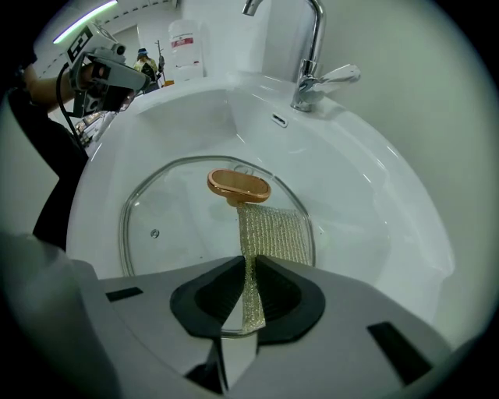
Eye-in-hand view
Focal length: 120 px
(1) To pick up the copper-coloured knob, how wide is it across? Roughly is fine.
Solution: About 4 cm
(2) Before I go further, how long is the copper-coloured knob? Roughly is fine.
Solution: About 7 cm
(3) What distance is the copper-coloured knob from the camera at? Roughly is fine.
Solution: About 14 cm
